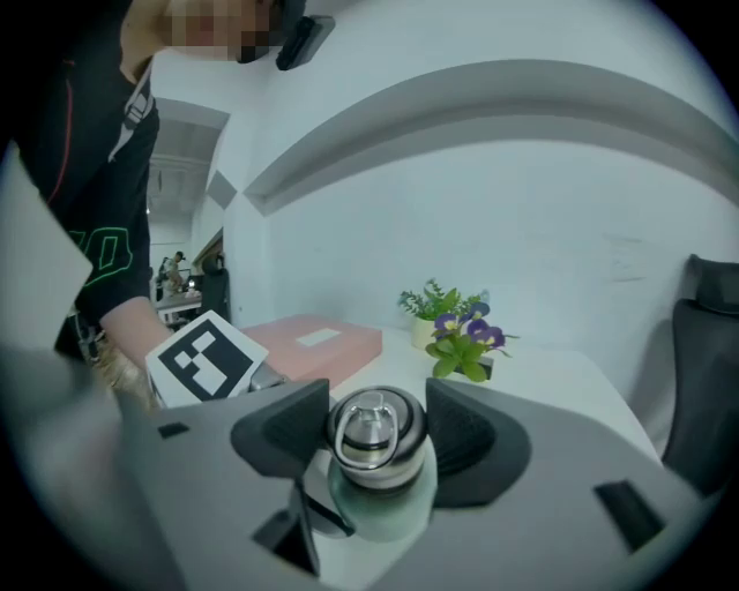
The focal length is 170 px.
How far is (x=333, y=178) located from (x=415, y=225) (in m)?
0.423

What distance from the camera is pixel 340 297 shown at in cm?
69.7

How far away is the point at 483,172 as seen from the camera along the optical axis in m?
0.368

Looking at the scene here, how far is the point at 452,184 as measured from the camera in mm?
418

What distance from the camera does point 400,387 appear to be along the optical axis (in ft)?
0.939

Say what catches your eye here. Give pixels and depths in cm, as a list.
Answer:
- steel lid [366,417]: 7.7 cm

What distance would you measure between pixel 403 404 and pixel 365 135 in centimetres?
78.1

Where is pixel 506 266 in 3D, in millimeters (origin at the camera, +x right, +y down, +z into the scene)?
(336, -71, 384)

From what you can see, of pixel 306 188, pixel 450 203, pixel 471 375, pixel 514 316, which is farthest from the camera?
pixel 306 188

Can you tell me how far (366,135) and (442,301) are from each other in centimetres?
64.8

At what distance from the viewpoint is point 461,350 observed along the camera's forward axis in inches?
7.78

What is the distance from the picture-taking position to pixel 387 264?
564 mm

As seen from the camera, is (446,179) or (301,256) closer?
(446,179)

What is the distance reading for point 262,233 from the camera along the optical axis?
38.22 inches

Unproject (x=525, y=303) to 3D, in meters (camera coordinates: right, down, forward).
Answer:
(0.389, 0.025, 0.369)

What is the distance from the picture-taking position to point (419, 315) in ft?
1.459

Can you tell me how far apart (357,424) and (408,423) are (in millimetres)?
26

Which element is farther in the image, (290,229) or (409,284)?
(290,229)
